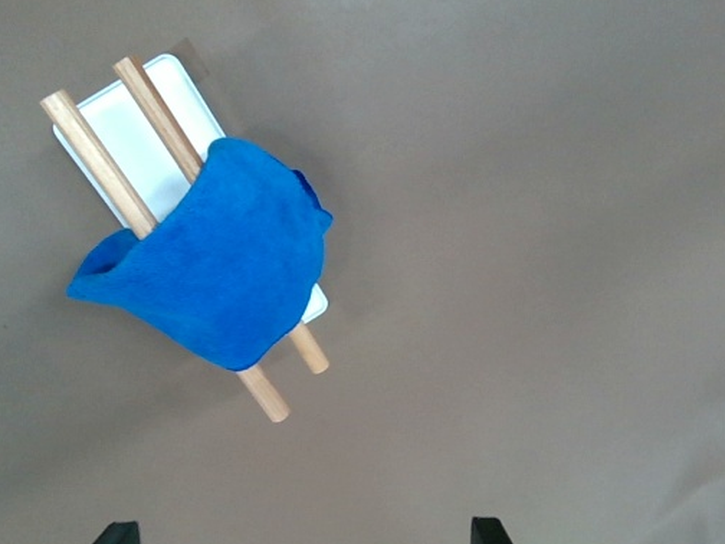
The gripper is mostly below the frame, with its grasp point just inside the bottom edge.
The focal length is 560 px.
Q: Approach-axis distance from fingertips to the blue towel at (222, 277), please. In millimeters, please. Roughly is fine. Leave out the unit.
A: 181
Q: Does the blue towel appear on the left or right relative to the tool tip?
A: left
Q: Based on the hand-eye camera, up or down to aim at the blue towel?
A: up
